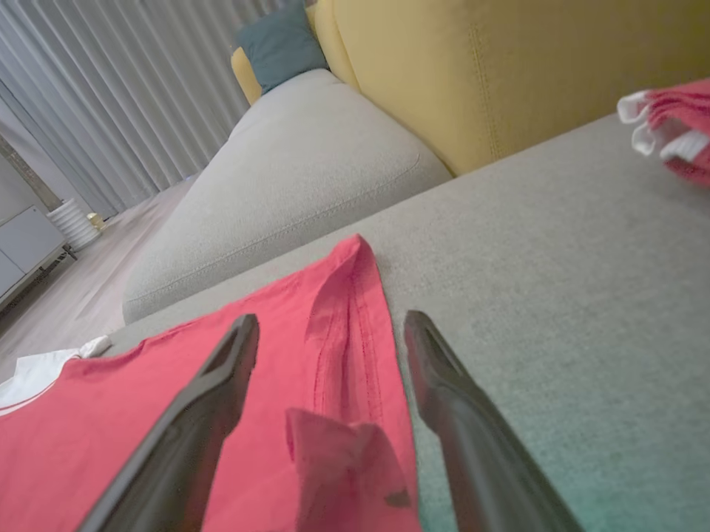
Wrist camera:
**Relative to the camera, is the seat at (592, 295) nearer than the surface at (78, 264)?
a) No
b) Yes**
b) Yes

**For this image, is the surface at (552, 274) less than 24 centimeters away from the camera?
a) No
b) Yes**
b) Yes

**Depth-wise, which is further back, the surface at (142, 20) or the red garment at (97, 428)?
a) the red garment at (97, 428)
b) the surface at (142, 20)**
b) the surface at (142, 20)

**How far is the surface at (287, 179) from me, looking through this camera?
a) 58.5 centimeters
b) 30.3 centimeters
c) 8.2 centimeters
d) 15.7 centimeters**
a) 58.5 centimeters

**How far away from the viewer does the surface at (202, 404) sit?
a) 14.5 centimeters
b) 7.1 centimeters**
b) 7.1 centimeters

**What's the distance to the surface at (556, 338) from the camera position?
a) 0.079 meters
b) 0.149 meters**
b) 0.149 meters

